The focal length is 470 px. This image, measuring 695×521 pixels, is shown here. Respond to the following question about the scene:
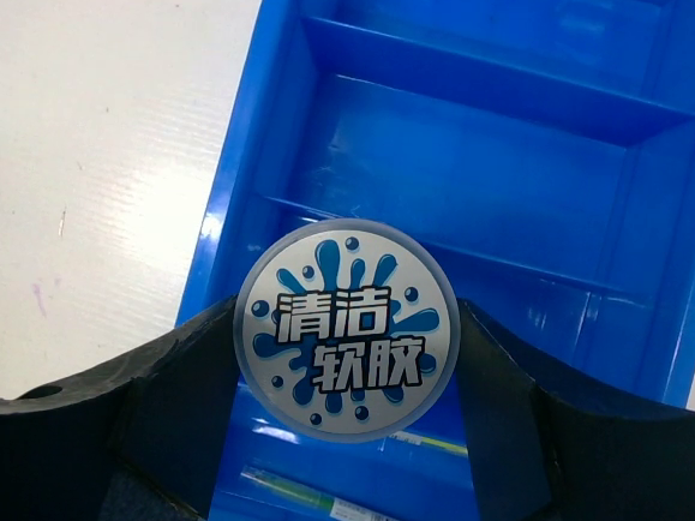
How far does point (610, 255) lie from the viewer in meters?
0.246

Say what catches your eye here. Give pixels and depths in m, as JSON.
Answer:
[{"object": "thin pale sticks", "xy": [331, 498], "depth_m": 0.259}, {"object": "round tub", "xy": [349, 348], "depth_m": 0.131}]

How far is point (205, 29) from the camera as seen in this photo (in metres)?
0.271

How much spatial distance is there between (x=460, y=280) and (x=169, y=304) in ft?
0.542

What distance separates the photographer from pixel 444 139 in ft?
0.853

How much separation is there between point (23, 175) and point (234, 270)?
17.0 centimetres

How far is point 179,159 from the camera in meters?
0.273

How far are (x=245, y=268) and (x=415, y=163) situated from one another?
0.112 m

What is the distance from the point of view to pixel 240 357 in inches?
5.24

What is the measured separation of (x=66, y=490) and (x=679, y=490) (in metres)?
0.072

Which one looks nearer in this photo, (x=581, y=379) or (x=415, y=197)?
(x=581, y=379)

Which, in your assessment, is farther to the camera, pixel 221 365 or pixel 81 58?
pixel 81 58

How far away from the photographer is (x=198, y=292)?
18.6cm

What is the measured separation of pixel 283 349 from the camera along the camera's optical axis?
13.2 centimetres

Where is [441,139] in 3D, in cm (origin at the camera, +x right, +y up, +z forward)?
(5.2, 6.8, 26.0)

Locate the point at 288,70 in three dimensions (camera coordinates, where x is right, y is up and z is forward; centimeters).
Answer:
(-2.6, 8.3, 20.5)

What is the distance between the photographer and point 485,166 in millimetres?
259
